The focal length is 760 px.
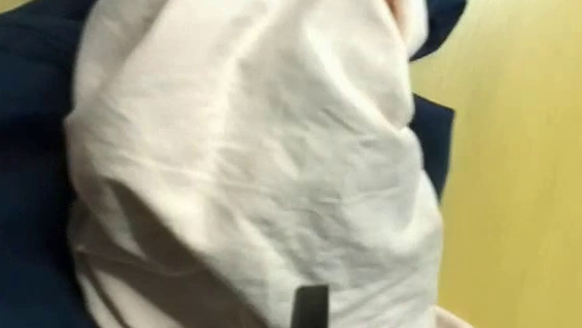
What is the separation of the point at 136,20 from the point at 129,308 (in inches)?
5.86

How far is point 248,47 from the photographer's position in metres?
0.327

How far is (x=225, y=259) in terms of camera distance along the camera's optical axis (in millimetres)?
331

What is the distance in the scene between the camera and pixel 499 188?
52.0cm

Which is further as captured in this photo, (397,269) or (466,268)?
(466,268)

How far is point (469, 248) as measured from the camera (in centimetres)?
51.4

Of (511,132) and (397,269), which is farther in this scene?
(511,132)

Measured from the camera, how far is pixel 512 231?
1.728 feet

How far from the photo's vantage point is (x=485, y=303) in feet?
1.716

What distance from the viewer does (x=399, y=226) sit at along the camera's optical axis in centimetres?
34.6

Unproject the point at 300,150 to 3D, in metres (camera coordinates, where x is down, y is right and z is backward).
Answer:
(-0.006, 0.004, -0.324)

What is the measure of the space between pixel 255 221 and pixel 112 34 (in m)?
0.098

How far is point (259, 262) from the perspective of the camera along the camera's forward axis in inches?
13.09

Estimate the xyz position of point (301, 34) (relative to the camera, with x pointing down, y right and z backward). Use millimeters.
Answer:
(-53, 5, -320)

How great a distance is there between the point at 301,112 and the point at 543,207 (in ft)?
0.932

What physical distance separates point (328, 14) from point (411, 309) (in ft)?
0.535

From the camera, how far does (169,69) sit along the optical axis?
1.053ft

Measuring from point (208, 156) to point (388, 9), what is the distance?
100 mm

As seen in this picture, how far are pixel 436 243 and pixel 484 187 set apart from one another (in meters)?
0.156

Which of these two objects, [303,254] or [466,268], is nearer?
[303,254]

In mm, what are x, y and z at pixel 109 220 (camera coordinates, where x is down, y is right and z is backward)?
(25, -79, -339)
